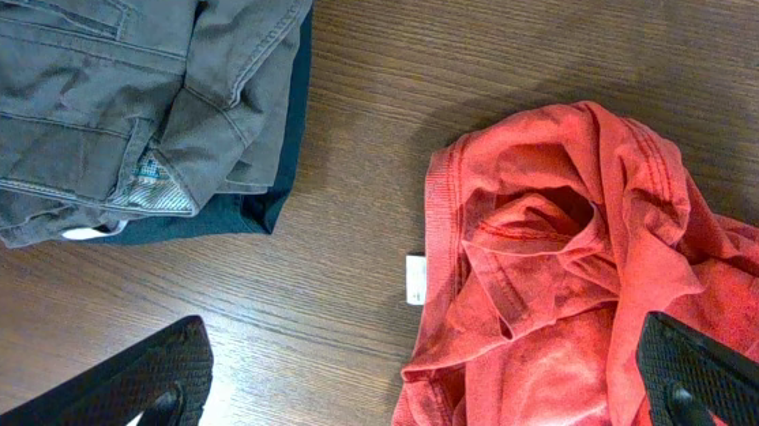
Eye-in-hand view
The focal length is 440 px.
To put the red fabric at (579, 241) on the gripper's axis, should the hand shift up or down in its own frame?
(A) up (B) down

B

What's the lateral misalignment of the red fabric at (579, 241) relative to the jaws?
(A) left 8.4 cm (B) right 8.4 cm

B

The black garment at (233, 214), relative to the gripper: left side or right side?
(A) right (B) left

B

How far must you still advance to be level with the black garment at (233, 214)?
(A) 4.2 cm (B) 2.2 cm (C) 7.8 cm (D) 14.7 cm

D

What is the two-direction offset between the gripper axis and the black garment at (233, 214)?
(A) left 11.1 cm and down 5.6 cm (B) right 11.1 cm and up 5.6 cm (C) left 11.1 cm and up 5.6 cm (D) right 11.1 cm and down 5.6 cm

A

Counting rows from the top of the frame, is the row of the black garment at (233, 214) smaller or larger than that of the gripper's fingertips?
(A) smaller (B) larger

A

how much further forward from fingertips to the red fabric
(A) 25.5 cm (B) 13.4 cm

B

